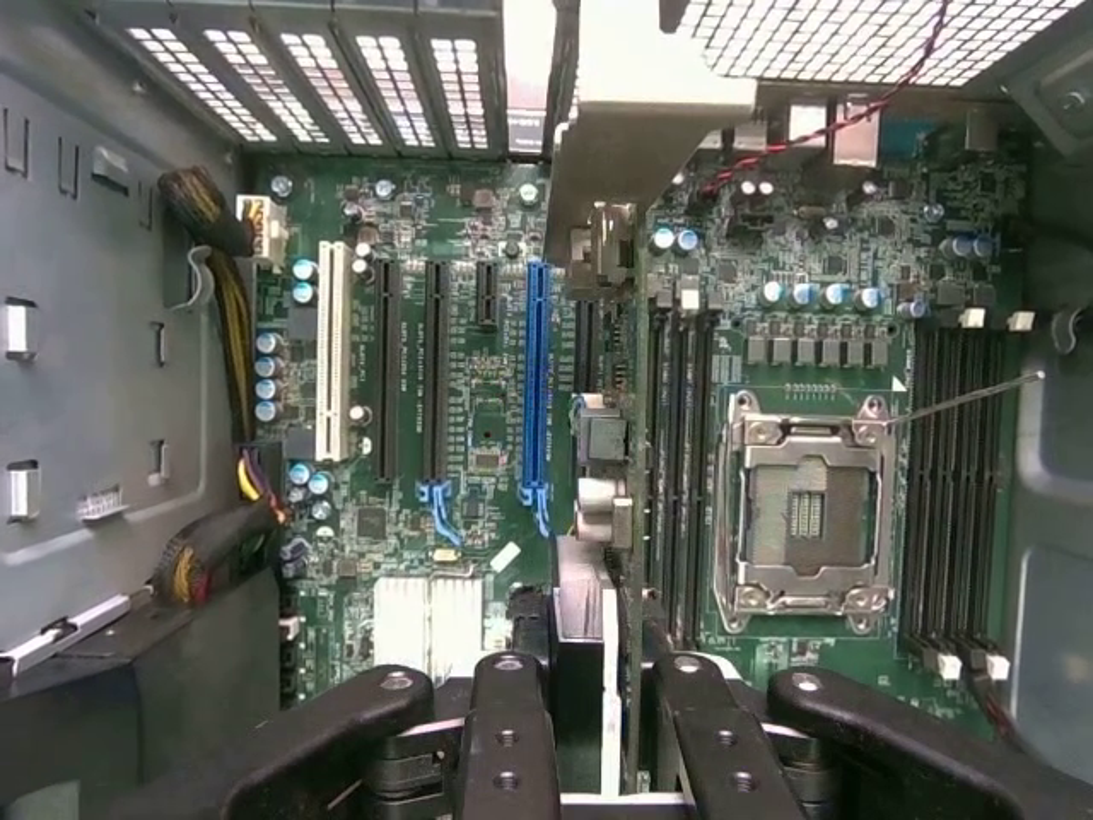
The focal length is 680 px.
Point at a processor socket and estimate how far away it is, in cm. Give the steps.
Pixel: (803, 520)
Opposite edges: (802, 614), (806, 417)
Span in the image = √((806 − 802)² + (614 − 417)²) = 197 px
Physical span ≈ 8.3 cm
Distance = focal length × physical span / span in the image = 680 × 8.3 / 197 = 28.6 cm
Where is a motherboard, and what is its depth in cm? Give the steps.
Pixel: (431, 359)
Opposite edges: (262, 434), (999, 434)
Span in the image = 999 − 262 = 737 px
Physical span ≈ 30.9 cm
Distance = focal length × physical span / span in the image = 680 × 30.9 / 737 = 28.5 cm
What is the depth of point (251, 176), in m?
0.270
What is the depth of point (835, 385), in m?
0.283
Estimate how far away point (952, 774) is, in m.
0.080
